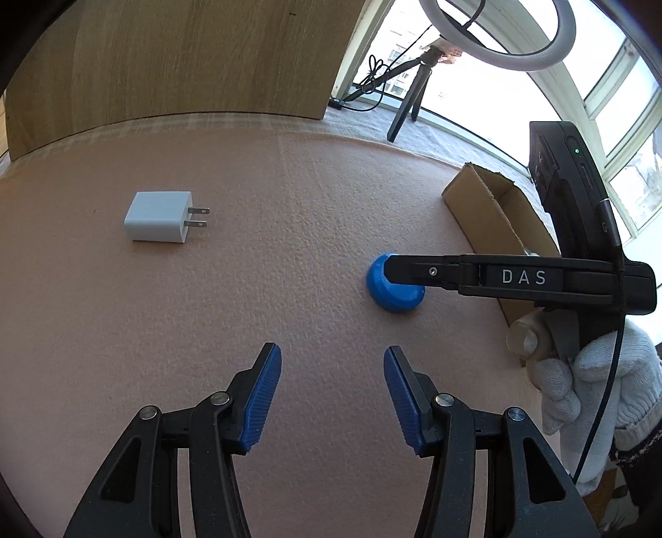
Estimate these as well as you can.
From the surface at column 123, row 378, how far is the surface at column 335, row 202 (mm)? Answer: approximately 224 mm
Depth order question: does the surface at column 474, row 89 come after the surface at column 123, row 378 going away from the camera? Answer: yes
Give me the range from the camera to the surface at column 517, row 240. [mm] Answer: approximately 217 mm
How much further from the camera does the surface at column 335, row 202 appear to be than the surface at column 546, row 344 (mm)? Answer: approximately 120 mm
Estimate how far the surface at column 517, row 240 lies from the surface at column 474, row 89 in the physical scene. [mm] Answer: approximately 538 mm
